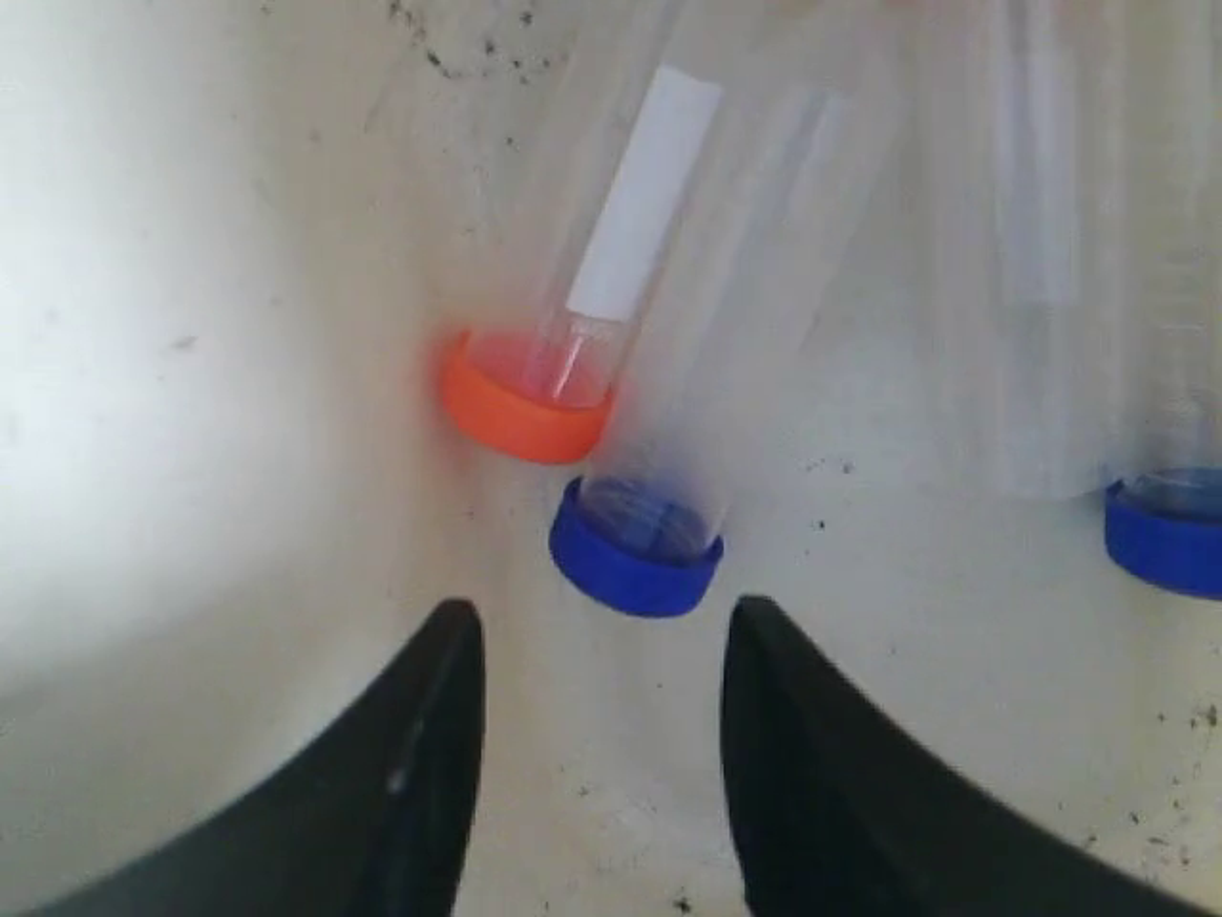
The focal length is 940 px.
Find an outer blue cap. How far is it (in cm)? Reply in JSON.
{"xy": [1165, 537], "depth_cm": 16.5}
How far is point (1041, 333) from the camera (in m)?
0.176
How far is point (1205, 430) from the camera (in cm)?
17.4
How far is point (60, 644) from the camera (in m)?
0.102
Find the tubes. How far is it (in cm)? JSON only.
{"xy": [650, 251], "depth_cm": 18.9}
